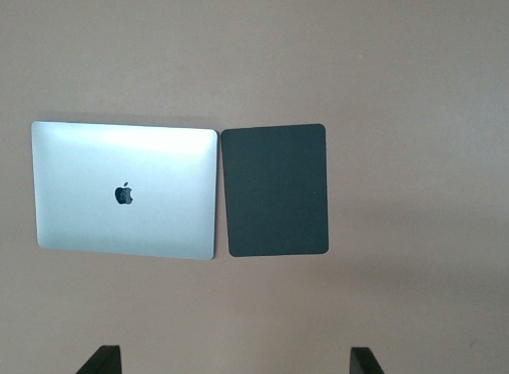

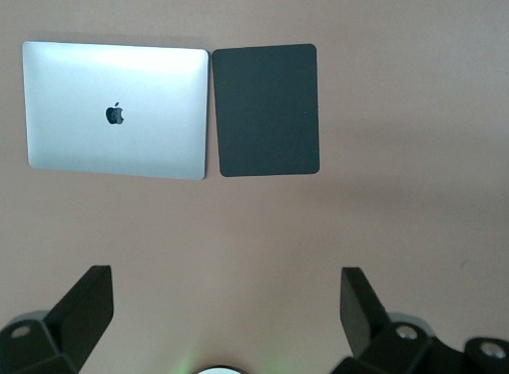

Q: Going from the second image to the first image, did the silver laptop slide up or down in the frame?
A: down
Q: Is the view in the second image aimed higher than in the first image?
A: no
